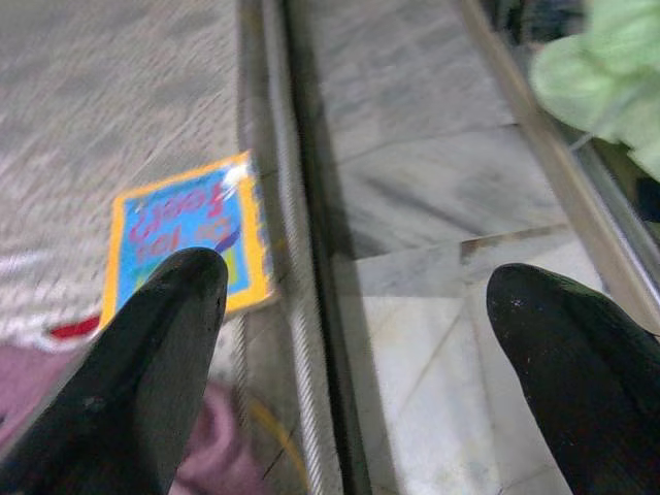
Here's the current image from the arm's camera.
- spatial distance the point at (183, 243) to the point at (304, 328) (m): 0.14
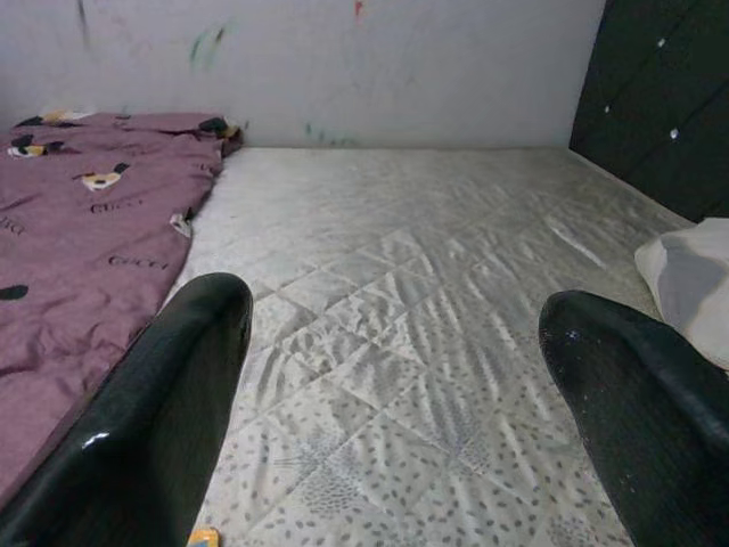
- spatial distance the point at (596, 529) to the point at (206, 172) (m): 1.02
